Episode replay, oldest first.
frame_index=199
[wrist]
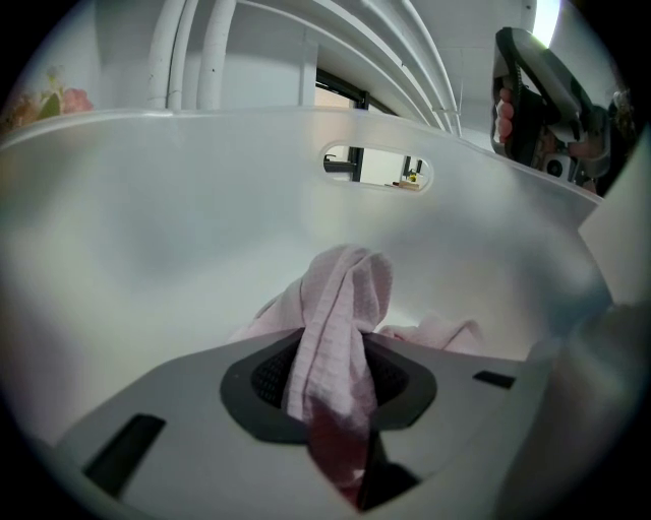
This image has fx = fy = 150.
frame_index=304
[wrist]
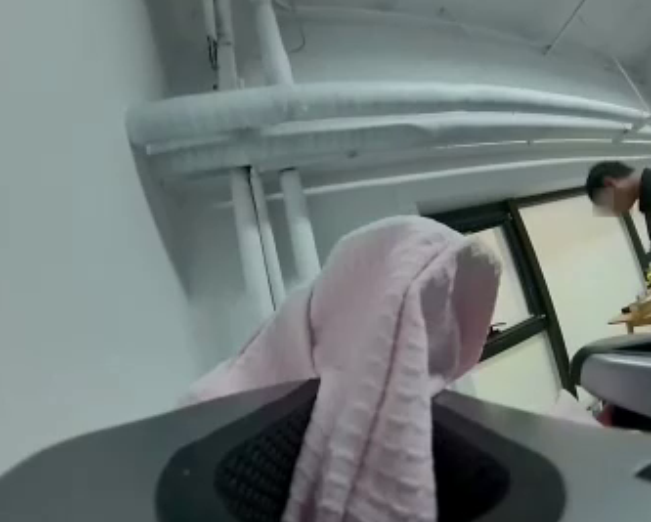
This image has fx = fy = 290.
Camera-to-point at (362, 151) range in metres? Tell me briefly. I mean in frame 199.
Looks like 1.53 m.

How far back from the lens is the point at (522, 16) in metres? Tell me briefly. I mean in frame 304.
Roughly 1.69 m from the viewpoint.

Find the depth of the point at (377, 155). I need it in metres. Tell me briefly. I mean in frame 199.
Its depth is about 1.89 m.

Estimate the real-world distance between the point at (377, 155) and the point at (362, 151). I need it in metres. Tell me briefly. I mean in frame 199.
approx 0.54 m

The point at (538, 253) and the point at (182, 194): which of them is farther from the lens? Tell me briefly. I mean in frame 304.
It's the point at (538, 253).

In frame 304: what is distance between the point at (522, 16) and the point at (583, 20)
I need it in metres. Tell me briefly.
About 0.72 m apart.

